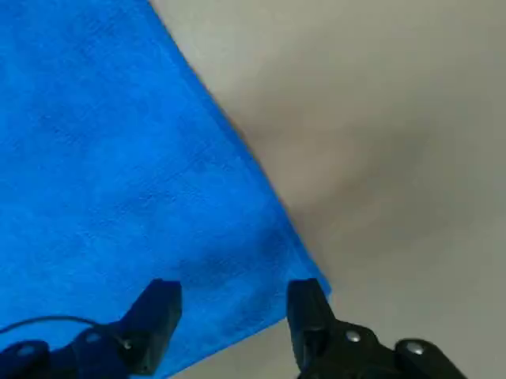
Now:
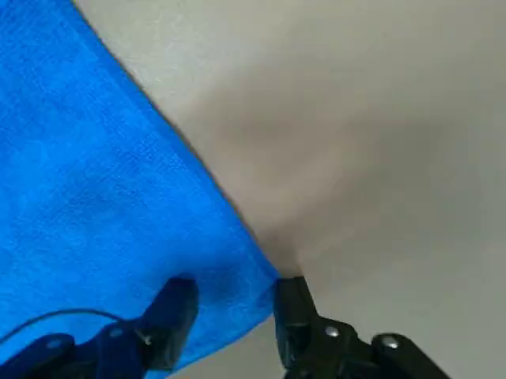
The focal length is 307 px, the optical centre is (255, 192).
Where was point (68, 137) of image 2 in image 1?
[144, 138]
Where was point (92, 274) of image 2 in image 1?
[149, 260]
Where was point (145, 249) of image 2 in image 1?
[201, 241]
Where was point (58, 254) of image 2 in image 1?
[122, 241]
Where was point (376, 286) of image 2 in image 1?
[400, 282]
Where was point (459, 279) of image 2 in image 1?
[474, 280]
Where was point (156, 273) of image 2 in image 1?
[207, 262]
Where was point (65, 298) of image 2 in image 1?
[122, 281]
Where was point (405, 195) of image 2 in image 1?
[432, 203]
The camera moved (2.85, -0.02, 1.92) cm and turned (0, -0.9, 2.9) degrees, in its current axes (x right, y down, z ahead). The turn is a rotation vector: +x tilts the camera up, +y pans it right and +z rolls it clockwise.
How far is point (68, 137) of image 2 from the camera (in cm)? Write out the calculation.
In image 1: (144, 138)
Lens distortion: small
With the camera's turn undone = (144, 138) rotated by (0, 0.9, -2.9) degrees = (147, 144)
Shift in x = 147 - 68 = 79 px
Pixels from centre = 147 - 255 = -108 px
Depth = (focal length · move right - pixels from centre · move ahead) / shift = (307 · 2.85 - (-108) · 1.92) / 79 = (874.95 - (-207.36)) / 79 = 1082.31 / 79 = 13.7 cm
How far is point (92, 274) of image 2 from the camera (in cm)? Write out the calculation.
In image 1: (149, 260)
Lens distortion: small
With the camera's turn undone = (149, 260) rotated by (0, 0.9, -2.9) degrees = (158, 265)
Shift in x = 158 - 92 = 66 px
Pixels from centre = 158 - 255 = -97 px
Depth = (focal length · move right - pixels from centre · move ahead) / shift = (307 · 2.85 - (-97) · 1.92) / 66 = (874.95 - (-186.24)) / 66 = 1061.19 / 66 = 16.1 cm
